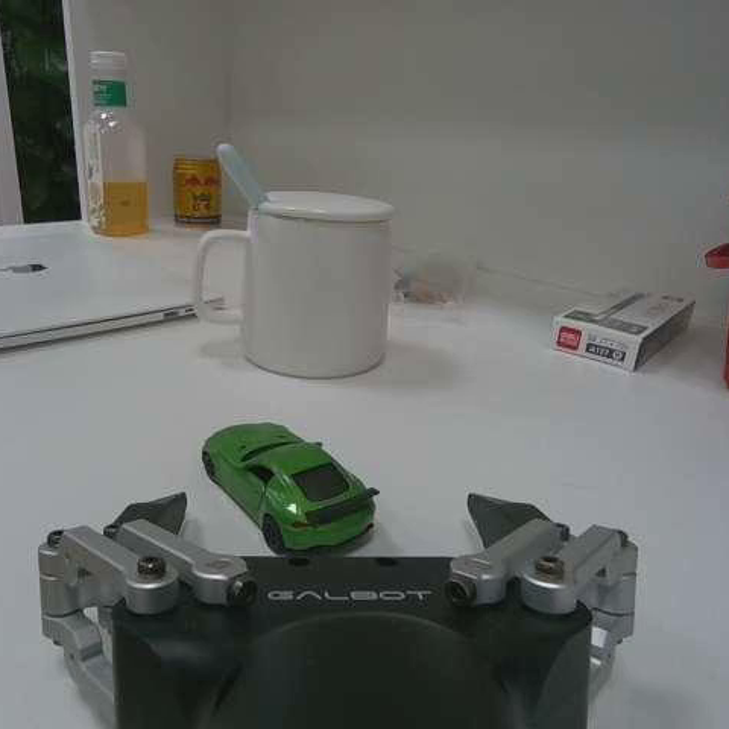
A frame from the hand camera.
- What width must the gripper clear to close on the bottle?
A. 5 inches
B. 3 inches
C. 8 inches
D. 13 inches
- B
- What would a ruler say the bottle is, lengthwise?
A. 31 inches
B. 16 inches
C. 8 inches
- C
